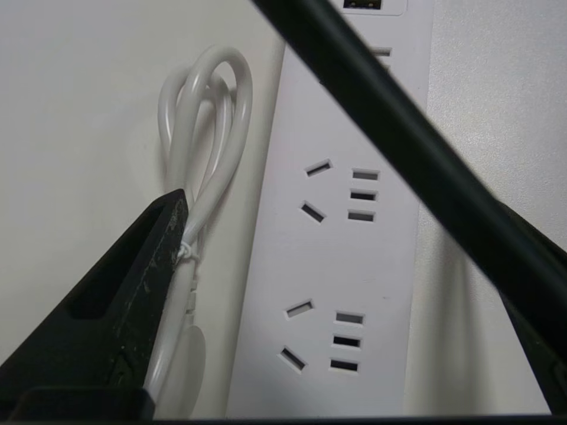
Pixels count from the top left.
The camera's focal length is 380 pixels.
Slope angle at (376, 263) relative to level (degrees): 1
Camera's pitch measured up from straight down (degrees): 15
